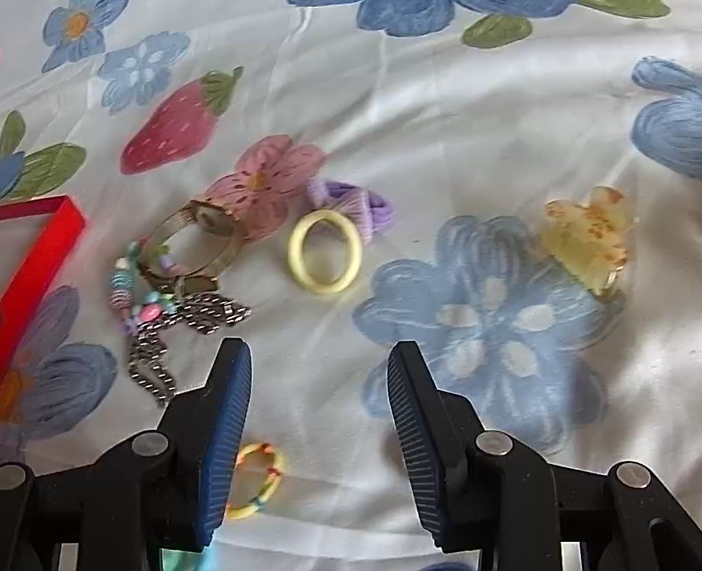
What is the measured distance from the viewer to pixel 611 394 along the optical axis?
0.156 meters

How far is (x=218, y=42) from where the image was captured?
15.42 inches

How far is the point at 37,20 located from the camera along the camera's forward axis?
46.7cm

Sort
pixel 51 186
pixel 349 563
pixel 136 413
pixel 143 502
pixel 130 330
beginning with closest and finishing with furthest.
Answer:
pixel 143 502 < pixel 349 563 < pixel 136 413 < pixel 130 330 < pixel 51 186

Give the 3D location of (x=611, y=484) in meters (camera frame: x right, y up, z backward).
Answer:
(0.046, -0.036, -0.072)

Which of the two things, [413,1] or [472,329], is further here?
[413,1]

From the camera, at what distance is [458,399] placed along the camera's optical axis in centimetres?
9.8

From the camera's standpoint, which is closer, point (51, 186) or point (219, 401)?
point (219, 401)

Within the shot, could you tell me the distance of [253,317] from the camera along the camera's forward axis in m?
0.221

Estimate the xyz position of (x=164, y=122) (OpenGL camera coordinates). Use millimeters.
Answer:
(-153, 133, -361)

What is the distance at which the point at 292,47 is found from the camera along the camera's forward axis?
35.0 centimetres

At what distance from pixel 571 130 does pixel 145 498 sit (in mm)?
245

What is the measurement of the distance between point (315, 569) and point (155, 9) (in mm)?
538

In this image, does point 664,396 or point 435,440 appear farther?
point 664,396

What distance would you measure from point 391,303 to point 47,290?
9.26 inches

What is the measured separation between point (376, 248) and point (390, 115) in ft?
0.308

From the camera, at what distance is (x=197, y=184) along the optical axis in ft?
0.973

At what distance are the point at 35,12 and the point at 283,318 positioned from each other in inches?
23.02

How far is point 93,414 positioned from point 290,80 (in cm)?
25.6

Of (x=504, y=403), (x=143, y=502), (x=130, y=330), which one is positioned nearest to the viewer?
(x=143, y=502)

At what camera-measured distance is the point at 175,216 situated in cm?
28.4

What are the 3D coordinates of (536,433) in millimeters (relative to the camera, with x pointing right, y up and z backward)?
(66, -54, -158)

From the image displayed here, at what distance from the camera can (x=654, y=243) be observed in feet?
0.591
